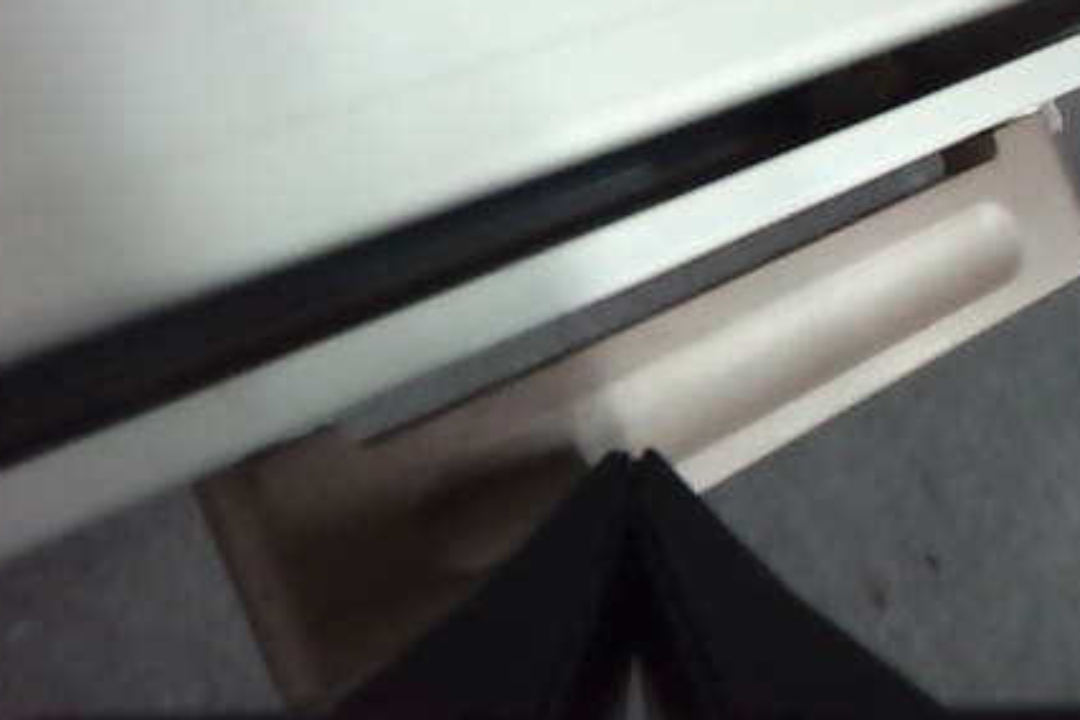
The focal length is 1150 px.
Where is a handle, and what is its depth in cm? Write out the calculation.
Position in the image: (815, 335)
Edge pixels: (244, 600), (1072, 186)
Apparent size = √((1072 − 244)² + (600 − 186)²) = 926 px
Actual size ≈ 10.9 cm
Distance = focal length × actual size / apparent size = 1150 × 10.9 / 926 = 13.5 cm
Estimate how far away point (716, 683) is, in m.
0.082
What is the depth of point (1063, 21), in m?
0.139
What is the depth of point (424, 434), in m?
0.118
